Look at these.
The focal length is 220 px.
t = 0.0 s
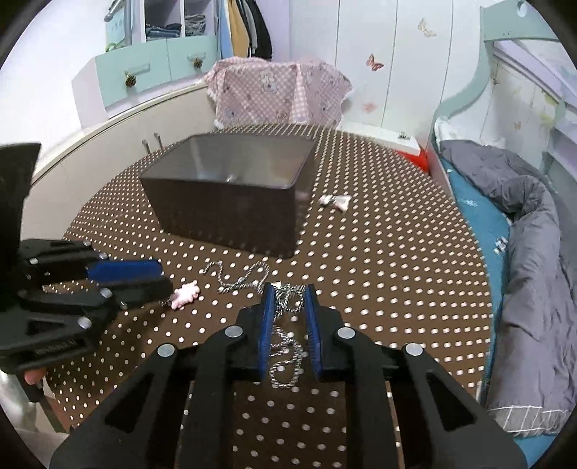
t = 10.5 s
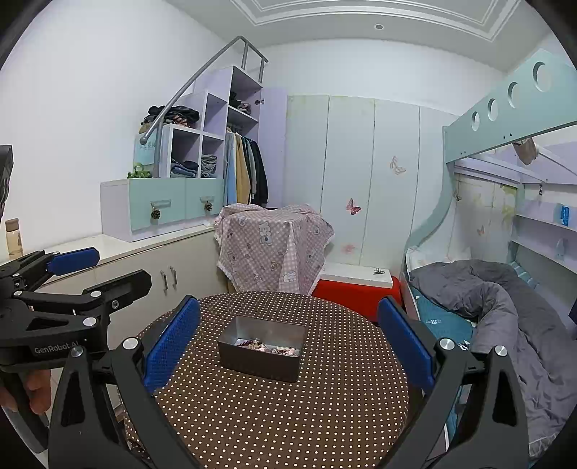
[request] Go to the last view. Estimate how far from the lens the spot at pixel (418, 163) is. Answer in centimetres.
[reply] about 150.4 centimetres
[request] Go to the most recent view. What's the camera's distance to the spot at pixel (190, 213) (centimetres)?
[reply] about 118.1 centimetres
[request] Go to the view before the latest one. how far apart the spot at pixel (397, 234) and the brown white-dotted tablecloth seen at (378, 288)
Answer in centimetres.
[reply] about 6.9 centimetres
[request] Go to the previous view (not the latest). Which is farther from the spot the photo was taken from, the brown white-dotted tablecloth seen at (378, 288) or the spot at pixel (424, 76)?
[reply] the spot at pixel (424, 76)
